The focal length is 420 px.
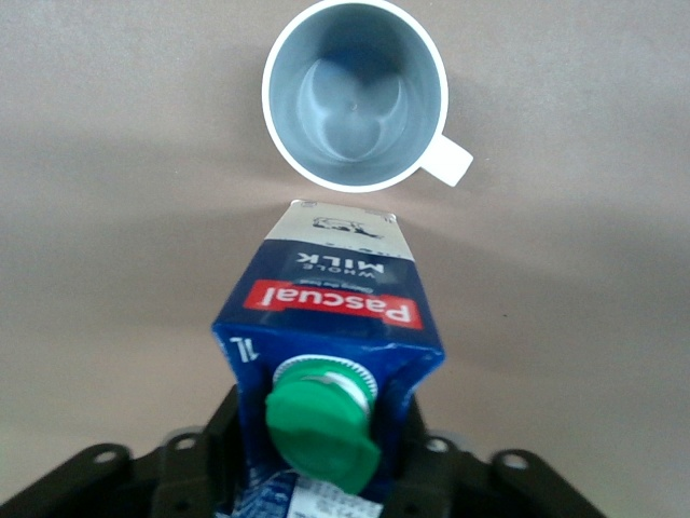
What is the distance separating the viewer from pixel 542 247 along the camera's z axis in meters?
0.30

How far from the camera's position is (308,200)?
294 millimetres

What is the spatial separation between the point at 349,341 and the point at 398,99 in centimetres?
20.2

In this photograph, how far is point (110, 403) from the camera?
1.165 feet

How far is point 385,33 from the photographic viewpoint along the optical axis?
0.683 feet

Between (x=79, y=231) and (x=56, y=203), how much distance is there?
2.4 cm

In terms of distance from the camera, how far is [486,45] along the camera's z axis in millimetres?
261

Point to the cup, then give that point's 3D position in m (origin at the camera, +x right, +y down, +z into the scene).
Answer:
[354,93], at (0.004, -0.109, 0.267)

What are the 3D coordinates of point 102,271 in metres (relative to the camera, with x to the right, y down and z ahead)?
(-0.186, 0.006, 0.315)

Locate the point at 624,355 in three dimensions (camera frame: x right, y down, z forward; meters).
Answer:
(0.223, 0.074, 0.334)

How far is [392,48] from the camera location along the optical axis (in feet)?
0.75

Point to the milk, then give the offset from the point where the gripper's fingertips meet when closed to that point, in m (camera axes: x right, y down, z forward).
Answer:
[329,313], offset (0.005, -0.047, -0.039)

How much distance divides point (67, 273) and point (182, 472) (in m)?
0.28

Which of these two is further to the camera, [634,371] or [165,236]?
[634,371]

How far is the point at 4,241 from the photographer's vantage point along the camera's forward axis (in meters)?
0.31

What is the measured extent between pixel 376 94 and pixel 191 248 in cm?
17.1

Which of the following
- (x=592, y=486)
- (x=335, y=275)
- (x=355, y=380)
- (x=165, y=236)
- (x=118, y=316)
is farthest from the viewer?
(x=592, y=486)

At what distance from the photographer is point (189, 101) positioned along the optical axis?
0.27m

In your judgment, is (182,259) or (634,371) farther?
(634,371)
